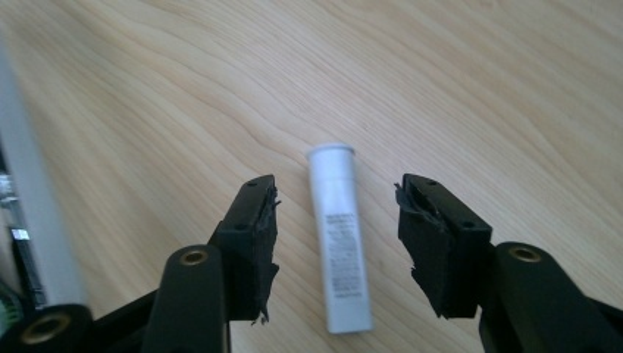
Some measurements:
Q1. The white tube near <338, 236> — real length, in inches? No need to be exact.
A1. The maximum extent of the white tube near <338, 236> is roughly 3in.

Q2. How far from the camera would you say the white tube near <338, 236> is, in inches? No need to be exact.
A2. Relative to the camera, the white tube near <338, 236> sits at a depth of 6in.

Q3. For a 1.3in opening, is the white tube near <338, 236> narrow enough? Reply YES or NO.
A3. YES.

